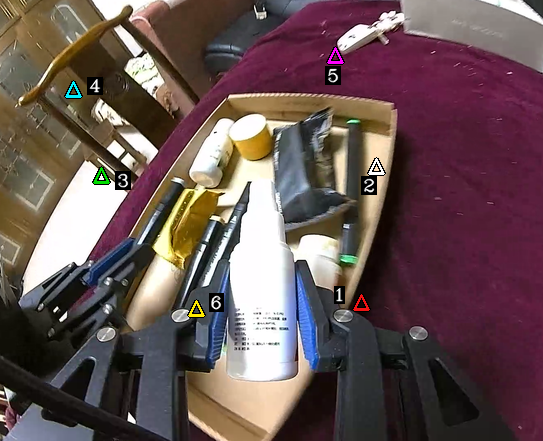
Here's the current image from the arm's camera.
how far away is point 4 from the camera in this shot Close to 178.4 cm.
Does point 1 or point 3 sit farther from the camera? Point 3, I'd say.
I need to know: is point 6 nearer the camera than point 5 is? yes
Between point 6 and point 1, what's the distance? 12.5 cm or so.
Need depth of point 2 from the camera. Maybe 20.9 cm.
